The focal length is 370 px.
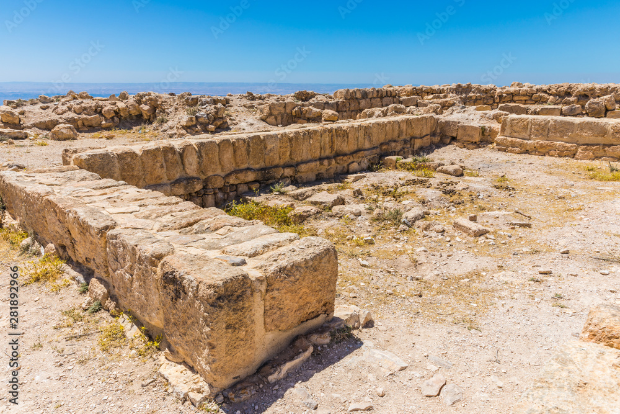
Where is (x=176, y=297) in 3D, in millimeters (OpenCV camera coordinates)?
(-856, 576, 2391)

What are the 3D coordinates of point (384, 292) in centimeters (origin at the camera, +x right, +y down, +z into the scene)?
(78, 89, 390)

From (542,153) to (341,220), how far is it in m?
6.56

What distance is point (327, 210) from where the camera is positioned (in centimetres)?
623

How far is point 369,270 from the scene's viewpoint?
435 centimetres

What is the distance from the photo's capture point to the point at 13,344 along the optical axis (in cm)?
285

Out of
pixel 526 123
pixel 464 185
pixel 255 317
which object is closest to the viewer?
pixel 255 317

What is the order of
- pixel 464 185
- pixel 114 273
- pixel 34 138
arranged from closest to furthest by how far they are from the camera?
pixel 114 273
pixel 464 185
pixel 34 138

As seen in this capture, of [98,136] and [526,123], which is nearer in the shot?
[526,123]

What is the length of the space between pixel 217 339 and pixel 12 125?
15.5 metres

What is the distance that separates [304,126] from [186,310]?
6.19 meters

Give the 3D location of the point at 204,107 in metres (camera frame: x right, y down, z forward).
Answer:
(-4.11, -3.91, 14.59)

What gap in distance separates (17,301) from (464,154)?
384 inches

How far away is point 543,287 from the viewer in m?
3.81

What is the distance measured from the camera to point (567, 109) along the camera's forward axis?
13.5m

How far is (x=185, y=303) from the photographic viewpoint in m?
2.34

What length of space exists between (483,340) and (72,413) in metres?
2.93

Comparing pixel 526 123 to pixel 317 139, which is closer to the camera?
pixel 317 139

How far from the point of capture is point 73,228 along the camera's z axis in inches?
138

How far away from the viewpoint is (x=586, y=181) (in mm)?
7398

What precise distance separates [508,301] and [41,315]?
427 cm

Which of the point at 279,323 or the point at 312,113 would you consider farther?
the point at 312,113

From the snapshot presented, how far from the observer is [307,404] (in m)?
2.30
